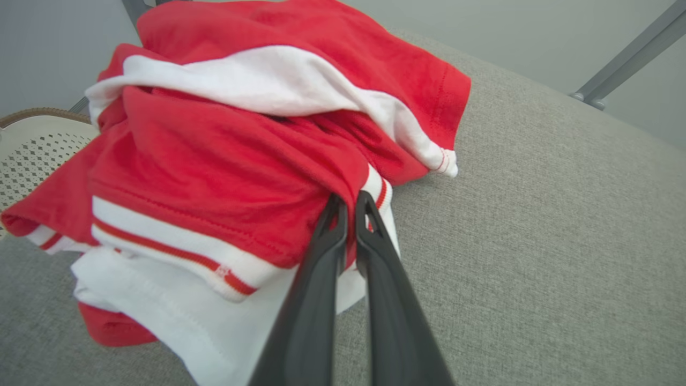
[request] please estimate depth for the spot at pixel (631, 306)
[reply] Roughly 17.1 centimeters from the viewpoint.
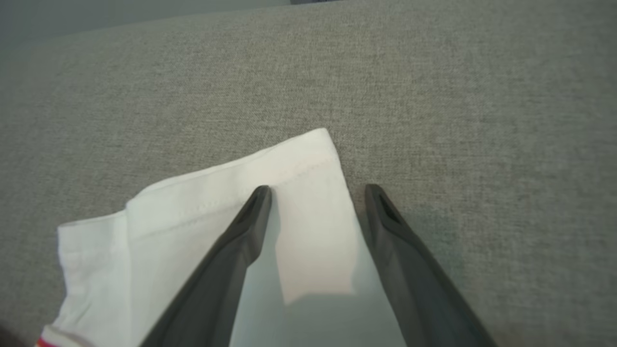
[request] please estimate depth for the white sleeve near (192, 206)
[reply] Roughly 10.4 centimeters from the viewpoint.
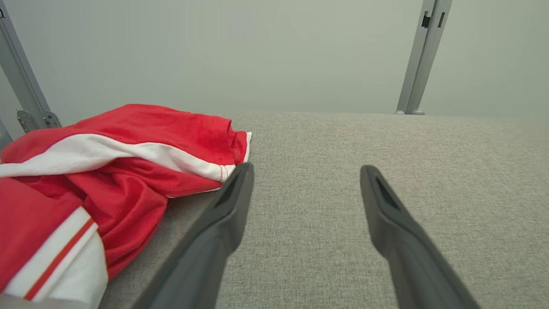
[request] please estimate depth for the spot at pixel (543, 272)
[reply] Roughly 18.2 centimeters from the viewpoint.
